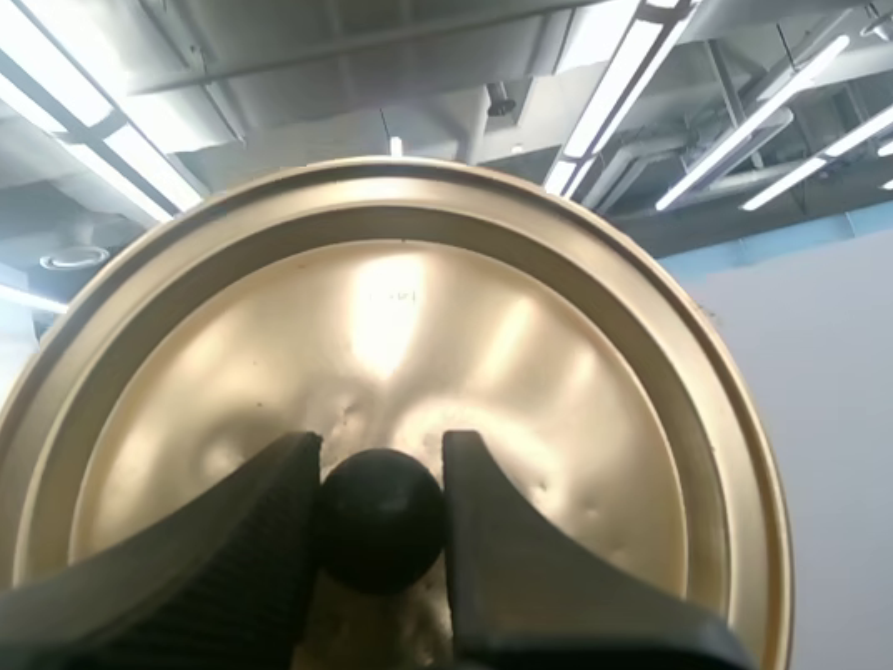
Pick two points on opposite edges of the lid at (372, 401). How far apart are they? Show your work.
Actual size ≈ 15.5 cm
Opposite edges: (32, 363), (767, 445)
Size in pixels = √((767 − 32)² + (445 − 363)²) = 740 px
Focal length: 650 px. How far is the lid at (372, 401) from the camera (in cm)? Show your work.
Distance = focal length × actual size / size in pixels = 650 × 15.5 / 740 = 13.6 cm
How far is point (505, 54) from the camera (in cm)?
239.2
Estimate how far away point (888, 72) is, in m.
4.590
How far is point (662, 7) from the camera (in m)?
2.029
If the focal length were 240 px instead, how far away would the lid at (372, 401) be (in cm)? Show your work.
Distance = focal length × actual size / size in pixels = 240 × 15.5 / 740 = 5.0 cm
